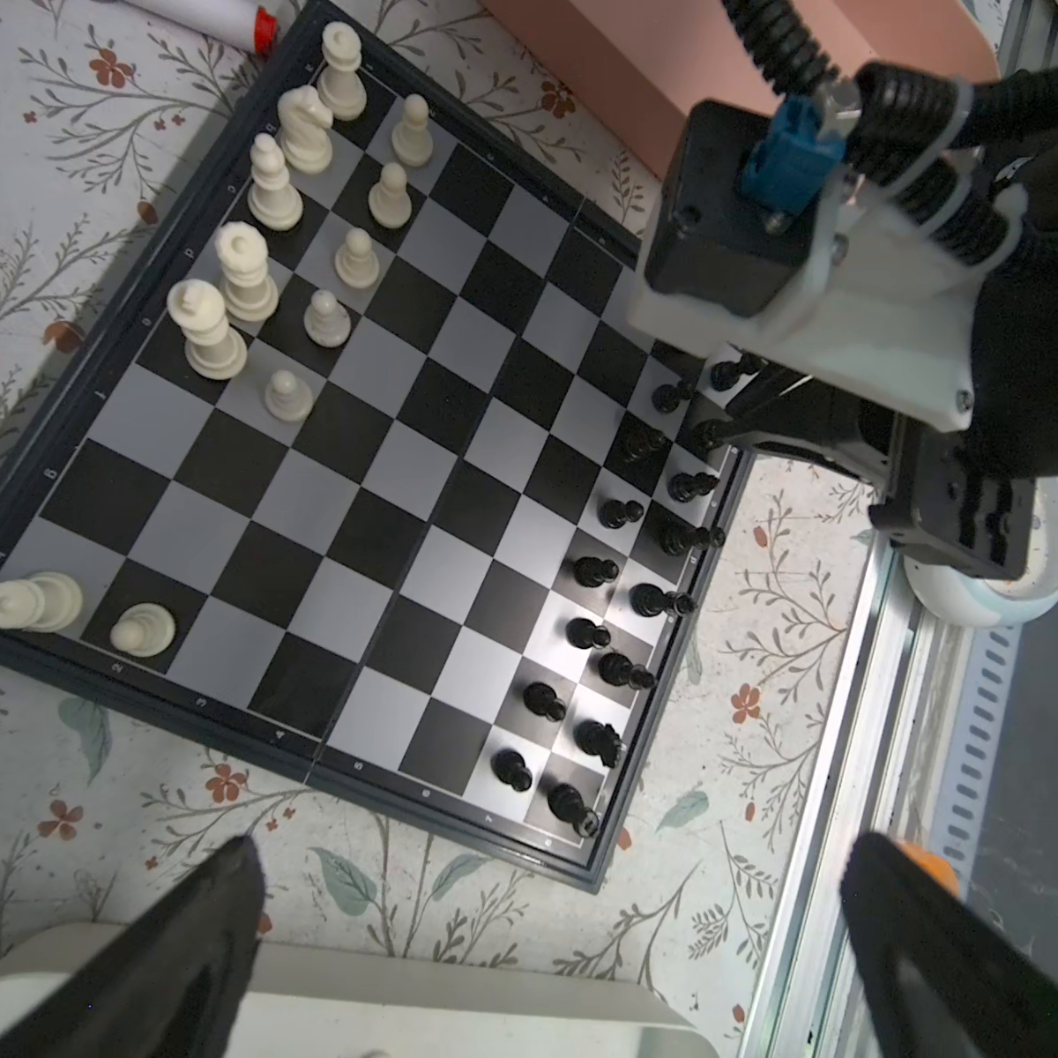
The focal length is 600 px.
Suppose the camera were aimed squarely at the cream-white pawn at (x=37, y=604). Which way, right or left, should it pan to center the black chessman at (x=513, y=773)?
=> right
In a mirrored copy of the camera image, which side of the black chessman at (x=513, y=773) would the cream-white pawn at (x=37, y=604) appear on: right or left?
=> right
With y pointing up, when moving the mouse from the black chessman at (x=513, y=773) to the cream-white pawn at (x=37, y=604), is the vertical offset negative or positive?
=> positive
